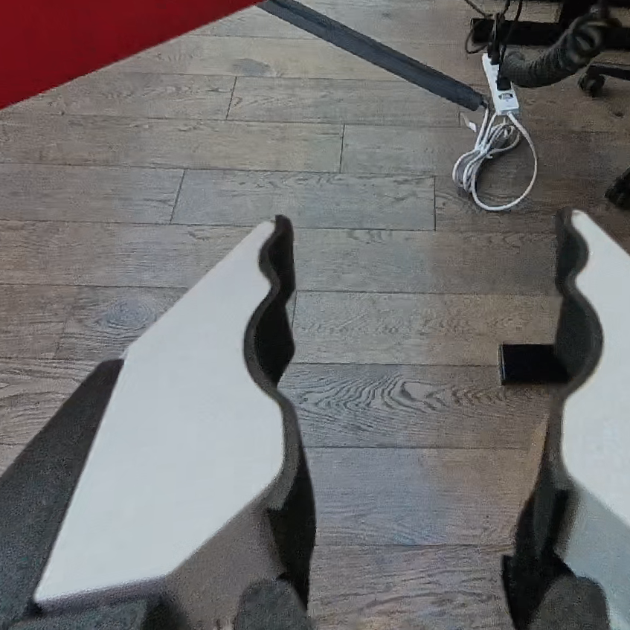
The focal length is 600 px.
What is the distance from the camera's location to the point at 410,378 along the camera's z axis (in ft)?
3.897

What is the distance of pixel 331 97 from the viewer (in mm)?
1579

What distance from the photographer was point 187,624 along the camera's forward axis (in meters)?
0.071

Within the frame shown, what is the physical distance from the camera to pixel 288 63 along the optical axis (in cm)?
165.5

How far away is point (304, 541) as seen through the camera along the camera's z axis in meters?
0.085

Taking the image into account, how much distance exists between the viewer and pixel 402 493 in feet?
3.580

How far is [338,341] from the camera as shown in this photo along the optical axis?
124.5cm

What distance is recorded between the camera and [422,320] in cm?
124.3
